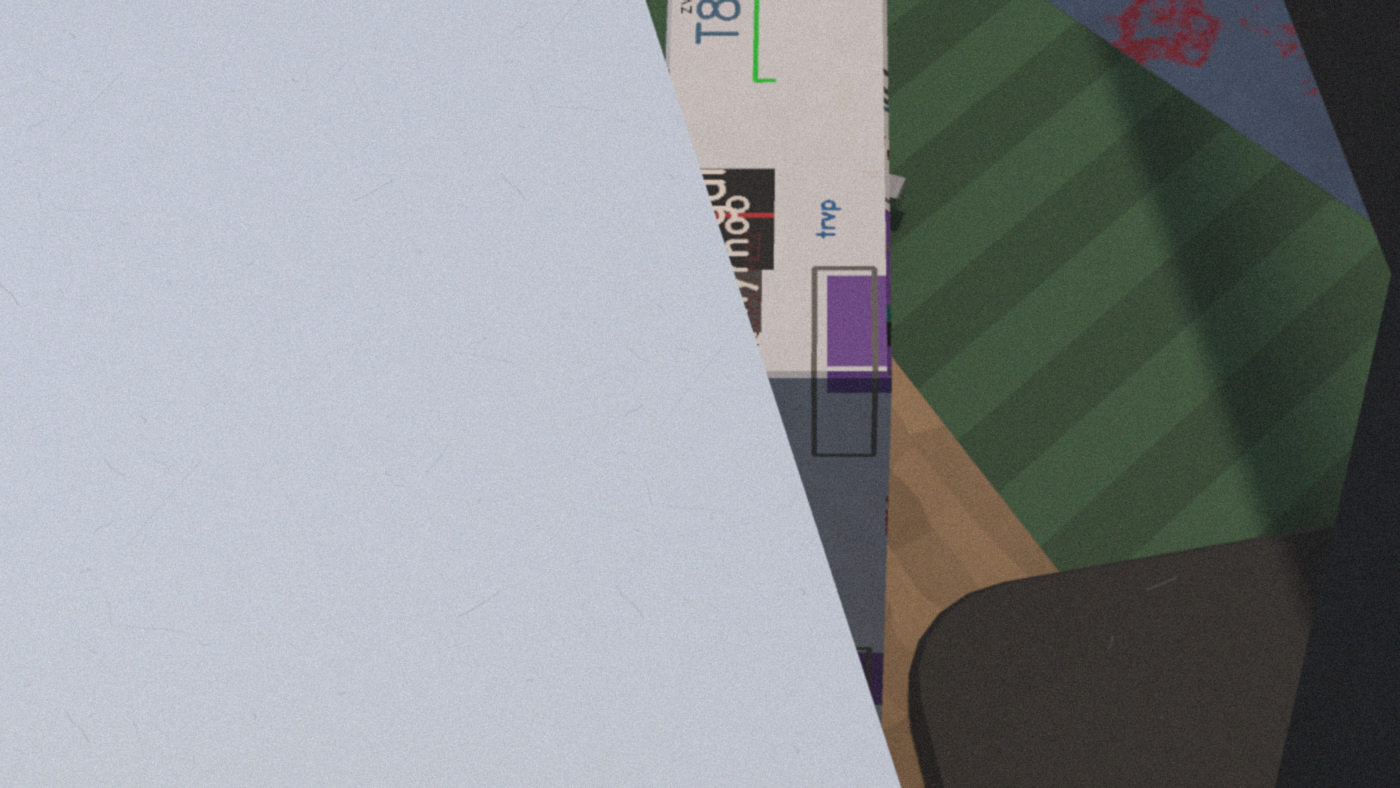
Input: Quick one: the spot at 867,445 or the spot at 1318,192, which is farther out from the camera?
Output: The spot at 1318,192.
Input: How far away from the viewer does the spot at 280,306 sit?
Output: 35.1 centimetres.
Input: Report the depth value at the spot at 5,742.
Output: 32.1 centimetres.
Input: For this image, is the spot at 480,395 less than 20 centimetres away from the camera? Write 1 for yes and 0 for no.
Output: 0
